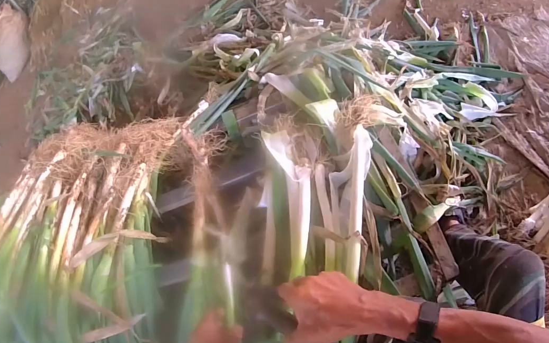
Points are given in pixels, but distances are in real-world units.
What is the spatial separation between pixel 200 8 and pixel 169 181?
3.024 feet

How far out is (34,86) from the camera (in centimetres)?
158.3

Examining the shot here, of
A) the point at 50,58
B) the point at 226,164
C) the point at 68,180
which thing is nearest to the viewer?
the point at 68,180

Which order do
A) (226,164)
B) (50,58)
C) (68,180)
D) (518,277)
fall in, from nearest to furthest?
(518,277), (68,180), (226,164), (50,58)

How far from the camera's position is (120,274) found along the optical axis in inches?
22.48

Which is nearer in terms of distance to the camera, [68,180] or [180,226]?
[68,180]

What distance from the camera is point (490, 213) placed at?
730mm

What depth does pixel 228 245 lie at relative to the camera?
1.977 ft

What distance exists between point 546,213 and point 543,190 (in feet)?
0.439

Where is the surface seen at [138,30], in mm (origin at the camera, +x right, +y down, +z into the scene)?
(-684, -719, 1439)

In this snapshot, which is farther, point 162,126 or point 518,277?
point 162,126

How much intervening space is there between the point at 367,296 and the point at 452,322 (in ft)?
0.335

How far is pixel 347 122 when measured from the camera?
602 mm

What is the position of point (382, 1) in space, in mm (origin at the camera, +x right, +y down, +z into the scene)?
(466, -701, 1172)

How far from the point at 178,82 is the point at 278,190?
780mm

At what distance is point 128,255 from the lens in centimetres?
59.3

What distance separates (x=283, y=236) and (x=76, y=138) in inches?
19.03

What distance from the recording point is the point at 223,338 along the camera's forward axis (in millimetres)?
438

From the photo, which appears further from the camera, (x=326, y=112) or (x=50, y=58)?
(x=50, y=58)

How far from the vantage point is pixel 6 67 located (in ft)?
6.026

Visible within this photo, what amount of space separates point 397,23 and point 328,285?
110.8 centimetres

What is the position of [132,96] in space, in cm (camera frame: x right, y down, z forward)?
(-58.5, -31.2, 123.6)

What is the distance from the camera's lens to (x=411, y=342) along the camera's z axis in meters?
0.299
